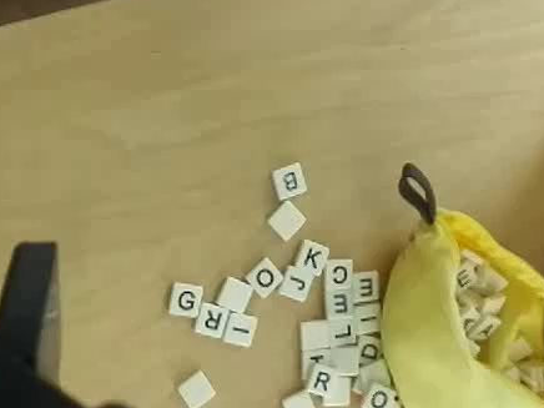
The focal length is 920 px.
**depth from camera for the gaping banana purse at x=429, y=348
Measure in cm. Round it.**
59

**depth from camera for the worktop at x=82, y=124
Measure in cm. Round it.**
52

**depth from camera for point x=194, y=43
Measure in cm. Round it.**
55

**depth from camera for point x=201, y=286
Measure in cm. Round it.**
56

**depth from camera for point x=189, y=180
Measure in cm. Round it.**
55

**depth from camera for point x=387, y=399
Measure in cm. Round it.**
62

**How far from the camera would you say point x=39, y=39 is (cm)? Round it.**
51

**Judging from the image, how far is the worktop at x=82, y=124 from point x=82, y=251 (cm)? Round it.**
8

